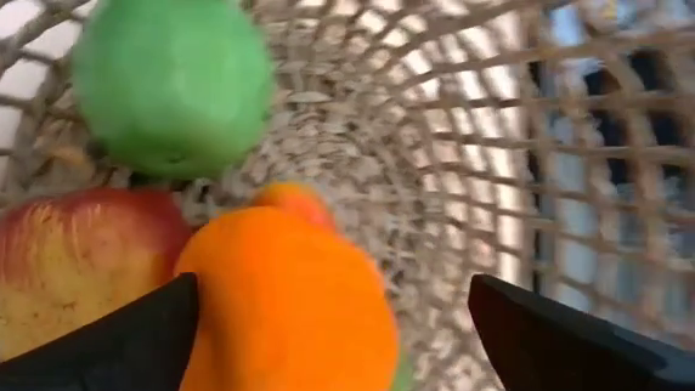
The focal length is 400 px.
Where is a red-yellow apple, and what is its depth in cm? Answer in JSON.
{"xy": [63, 267], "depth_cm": 11.7}
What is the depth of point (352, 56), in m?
0.26
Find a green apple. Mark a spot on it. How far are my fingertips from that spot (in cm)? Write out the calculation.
Where the fingertips would meet: at (341, 287), depth ≈ 10.9 cm
Green apple: at (173, 79), depth ≈ 13.9 cm
Ahead = object depth - fingertip depth = 13.9 - 10.9 = 3.0 cm
Right of the fingertips ≈ -5.7 cm
Down from the fingertips ≈ -6.8 cm
Straight-line distance = √(ahead² + right² + down²) = √(3.0² + (-5.7)² + (-6.8)²) = 9.4 cm
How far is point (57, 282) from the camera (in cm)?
11.7
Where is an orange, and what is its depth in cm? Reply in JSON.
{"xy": [282, 316], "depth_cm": 9.9}
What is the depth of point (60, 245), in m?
0.12
